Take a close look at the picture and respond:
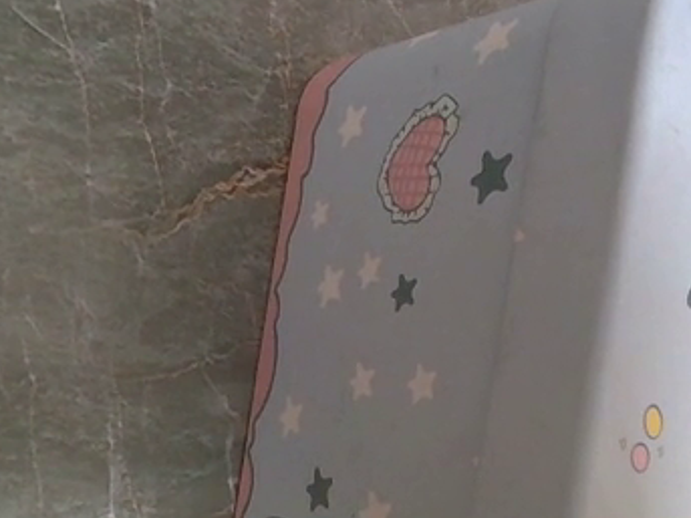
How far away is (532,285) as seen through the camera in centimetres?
9.0

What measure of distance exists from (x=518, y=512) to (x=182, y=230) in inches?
2.92

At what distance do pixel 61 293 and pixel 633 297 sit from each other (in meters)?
0.08

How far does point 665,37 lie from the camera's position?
8.5cm

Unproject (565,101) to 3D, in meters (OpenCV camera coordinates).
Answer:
(0.025, -0.018, 0.092)

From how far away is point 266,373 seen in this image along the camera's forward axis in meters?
0.14

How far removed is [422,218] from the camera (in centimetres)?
11.0

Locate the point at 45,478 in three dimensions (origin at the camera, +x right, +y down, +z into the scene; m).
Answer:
(-0.047, 0.034, 0.120)

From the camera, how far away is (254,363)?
141 millimetres

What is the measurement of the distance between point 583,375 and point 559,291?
0.01 meters

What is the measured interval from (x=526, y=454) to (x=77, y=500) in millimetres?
75

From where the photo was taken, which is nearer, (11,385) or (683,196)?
(683,196)

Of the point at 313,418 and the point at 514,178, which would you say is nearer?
the point at 514,178

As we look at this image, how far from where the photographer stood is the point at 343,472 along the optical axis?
0.11 m

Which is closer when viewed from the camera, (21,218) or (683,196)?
(683,196)

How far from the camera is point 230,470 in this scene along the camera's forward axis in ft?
0.46

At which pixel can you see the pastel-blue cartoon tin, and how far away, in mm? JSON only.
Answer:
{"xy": [407, 422], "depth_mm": 104}

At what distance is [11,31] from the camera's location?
0.12 m
